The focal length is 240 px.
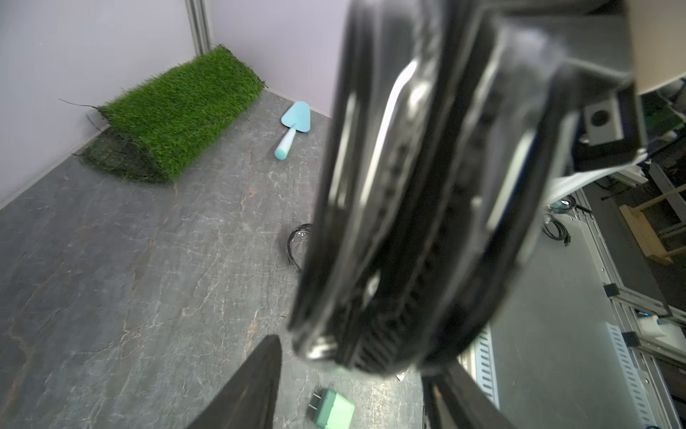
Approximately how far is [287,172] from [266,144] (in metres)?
0.089

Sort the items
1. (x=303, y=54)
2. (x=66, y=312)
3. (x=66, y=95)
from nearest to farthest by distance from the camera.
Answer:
(x=66, y=312)
(x=66, y=95)
(x=303, y=54)

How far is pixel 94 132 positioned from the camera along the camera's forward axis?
455mm

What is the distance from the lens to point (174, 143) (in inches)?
17.45

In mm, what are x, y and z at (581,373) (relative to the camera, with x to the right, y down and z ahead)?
(484, 311, 495)

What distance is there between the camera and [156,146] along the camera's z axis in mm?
427

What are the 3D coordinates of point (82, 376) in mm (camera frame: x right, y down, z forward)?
(-327, 192, 299)

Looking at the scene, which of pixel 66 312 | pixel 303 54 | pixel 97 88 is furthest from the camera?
pixel 303 54

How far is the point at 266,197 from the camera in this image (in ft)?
1.631

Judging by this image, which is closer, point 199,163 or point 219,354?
point 219,354

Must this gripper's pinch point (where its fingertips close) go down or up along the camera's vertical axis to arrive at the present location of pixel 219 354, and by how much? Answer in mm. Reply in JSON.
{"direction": "down", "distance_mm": 143}

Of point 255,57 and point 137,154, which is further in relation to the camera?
point 255,57

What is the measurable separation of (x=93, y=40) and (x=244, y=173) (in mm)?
316

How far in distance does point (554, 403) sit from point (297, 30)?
898 millimetres

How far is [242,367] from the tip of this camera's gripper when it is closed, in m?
0.039

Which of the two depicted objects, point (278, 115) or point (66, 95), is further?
point (278, 115)

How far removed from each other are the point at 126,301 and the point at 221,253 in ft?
0.443

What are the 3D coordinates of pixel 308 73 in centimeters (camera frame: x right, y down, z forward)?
(-9.7, -33.7, 63.1)

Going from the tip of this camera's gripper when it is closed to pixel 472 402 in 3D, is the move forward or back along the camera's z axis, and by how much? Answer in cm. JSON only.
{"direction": "back", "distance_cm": 3.6}

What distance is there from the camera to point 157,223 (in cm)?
41.2

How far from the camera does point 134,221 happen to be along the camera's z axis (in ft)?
1.323

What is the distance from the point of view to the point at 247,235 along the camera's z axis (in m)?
0.445

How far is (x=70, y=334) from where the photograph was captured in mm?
315

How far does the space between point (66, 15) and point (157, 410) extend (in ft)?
1.830

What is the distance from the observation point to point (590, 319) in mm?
574

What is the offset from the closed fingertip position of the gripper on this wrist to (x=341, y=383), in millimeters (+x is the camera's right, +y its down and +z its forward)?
(-7, 197, 275)

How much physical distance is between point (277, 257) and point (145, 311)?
19.7cm
